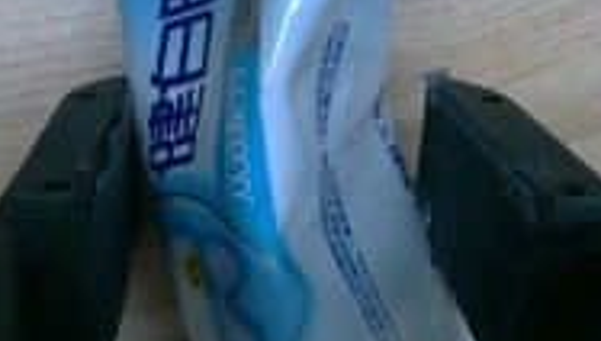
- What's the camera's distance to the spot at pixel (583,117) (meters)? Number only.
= 0.118
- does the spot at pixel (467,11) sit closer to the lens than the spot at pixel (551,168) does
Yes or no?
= No.
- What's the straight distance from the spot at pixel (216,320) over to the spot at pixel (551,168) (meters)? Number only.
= 0.038
